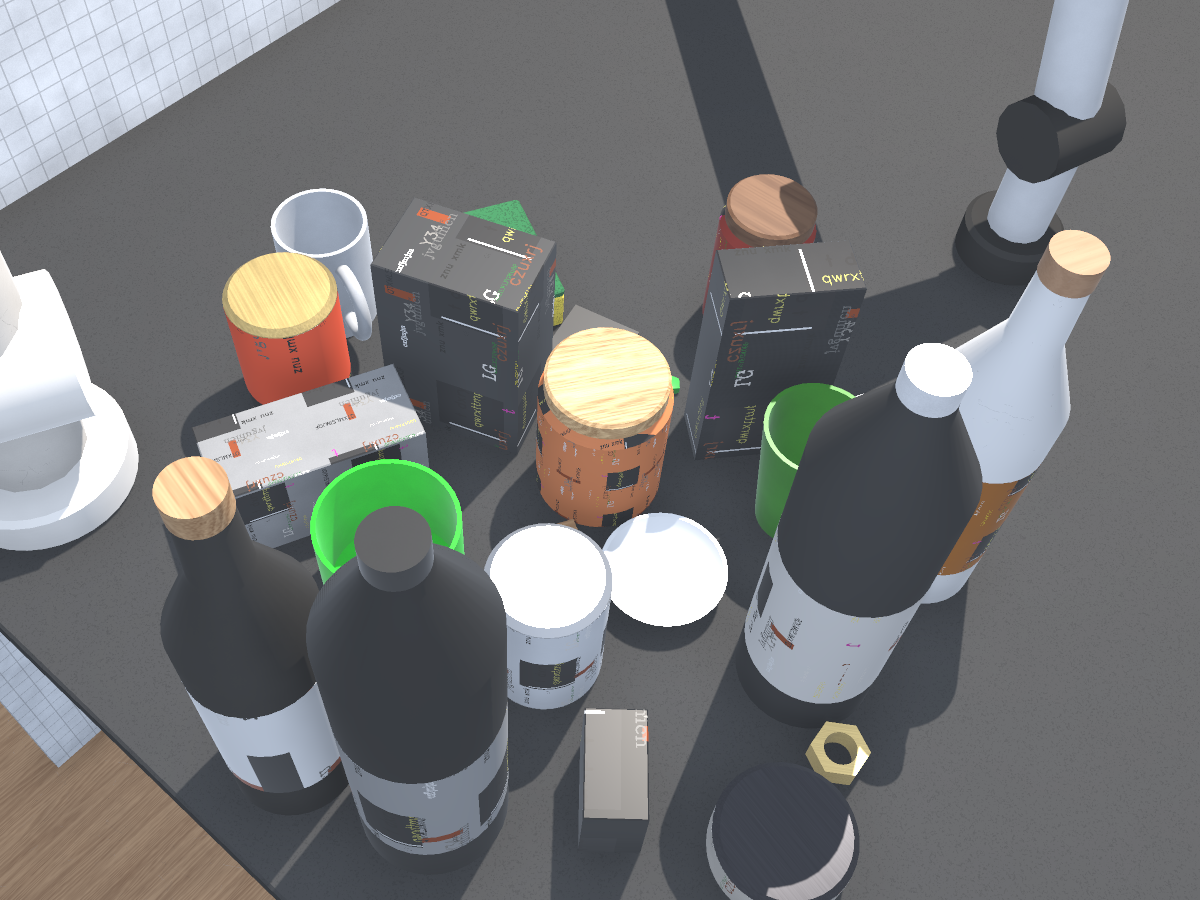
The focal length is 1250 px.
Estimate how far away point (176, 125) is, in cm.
105.1
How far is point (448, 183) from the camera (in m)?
1.032
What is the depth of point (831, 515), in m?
0.598
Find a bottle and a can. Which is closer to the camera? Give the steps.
Bottle: at (245, 645), depth ~ 56.7 cm
Can: at (782, 836), depth ~ 70.7 cm
Comparison: 56.7 < 70.7
Answer: bottle
